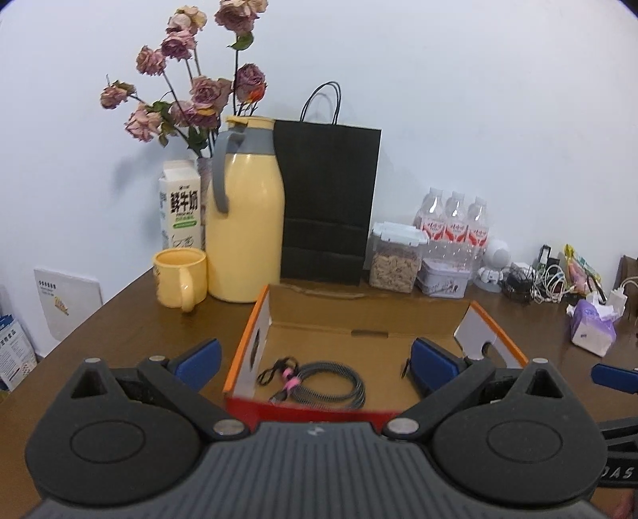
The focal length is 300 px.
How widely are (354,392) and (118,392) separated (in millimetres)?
289

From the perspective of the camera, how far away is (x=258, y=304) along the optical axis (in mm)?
357

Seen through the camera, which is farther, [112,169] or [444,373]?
[112,169]

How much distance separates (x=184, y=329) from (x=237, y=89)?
411 millimetres

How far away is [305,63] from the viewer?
571 millimetres

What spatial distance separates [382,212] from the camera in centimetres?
69.1

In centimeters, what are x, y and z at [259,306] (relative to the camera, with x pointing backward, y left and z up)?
(-35.2, 7.0, -4.8)

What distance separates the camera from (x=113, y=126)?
2.048 feet

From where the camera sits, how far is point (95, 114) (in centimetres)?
60.8

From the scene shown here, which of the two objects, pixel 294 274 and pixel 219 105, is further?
pixel 294 274

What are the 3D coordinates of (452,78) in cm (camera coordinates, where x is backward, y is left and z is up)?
(-56.0, -32.6, 45.6)

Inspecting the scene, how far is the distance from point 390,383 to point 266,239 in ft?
0.966

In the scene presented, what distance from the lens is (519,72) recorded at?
1.722 ft

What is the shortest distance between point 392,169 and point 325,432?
675 mm

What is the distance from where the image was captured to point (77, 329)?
1.119ft

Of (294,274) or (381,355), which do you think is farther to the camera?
(294,274)

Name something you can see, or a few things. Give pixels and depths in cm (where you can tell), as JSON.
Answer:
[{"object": "open cardboard box", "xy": [371, 319], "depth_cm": 43.8}, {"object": "coiled grey cable", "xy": [327, 383]}, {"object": "yellow thermos", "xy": [247, 216], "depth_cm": 45.3}]

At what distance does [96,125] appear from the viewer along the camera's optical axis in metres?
0.620
